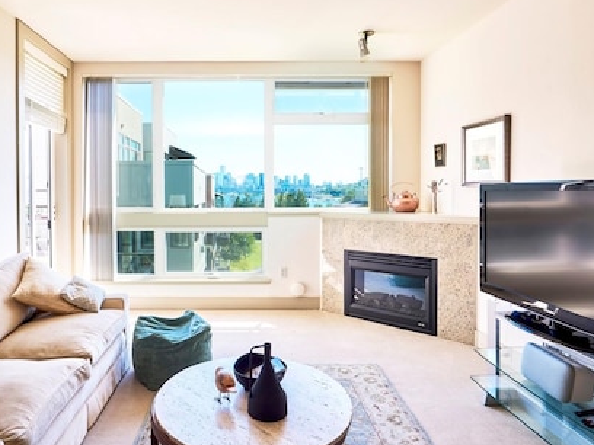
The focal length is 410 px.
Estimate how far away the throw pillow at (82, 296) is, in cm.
272.9
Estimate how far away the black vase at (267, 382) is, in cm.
171.8
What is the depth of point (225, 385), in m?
1.894
